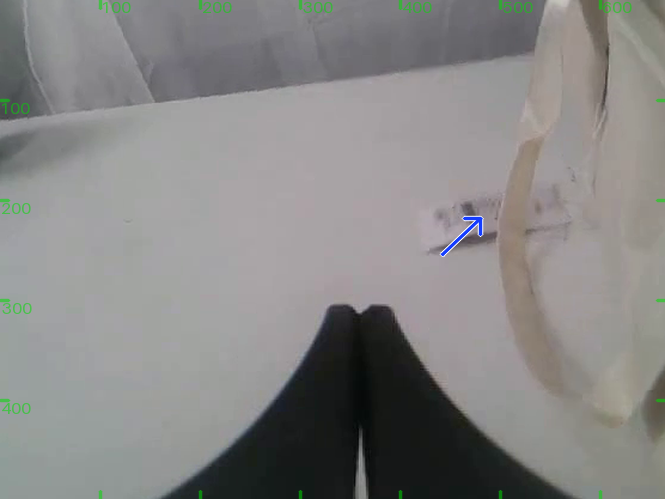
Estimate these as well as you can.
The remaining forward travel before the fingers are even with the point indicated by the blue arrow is 28.9 centimetres.
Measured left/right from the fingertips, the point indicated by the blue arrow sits 9.1 centimetres right.
